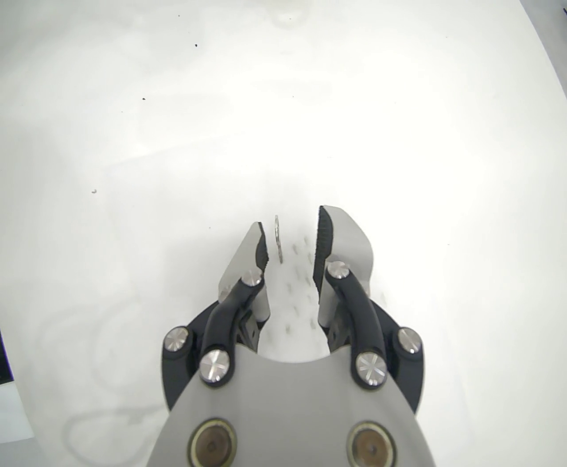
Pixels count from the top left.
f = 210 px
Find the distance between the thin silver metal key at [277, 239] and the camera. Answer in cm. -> around 14.6 centimetres
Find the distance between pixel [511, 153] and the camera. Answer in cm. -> around 18.7 centimetres
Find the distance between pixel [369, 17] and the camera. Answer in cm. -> around 18.3 centimetres
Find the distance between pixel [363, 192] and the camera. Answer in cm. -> around 16.0 centimetres
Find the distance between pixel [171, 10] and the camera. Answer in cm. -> around 15.7 centimetres
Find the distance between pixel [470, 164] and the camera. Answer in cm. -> around 17.8 centimetres
